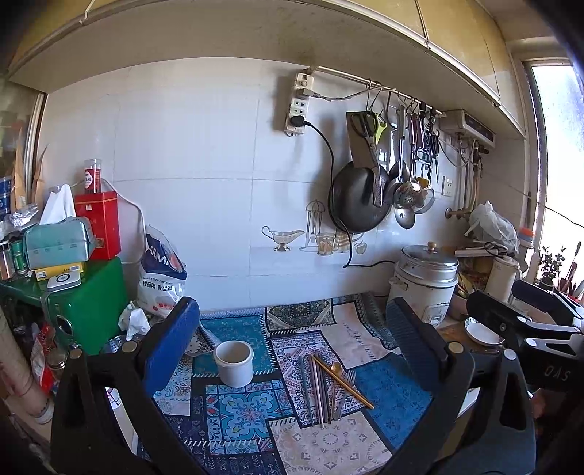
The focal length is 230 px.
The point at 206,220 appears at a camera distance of 0.61 m.
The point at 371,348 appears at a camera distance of 0.60 m.
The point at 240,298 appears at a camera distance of 0.70 m.
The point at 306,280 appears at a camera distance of 0.74 m.
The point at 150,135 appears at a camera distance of 0.50 m.
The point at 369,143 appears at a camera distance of 0.59 m.
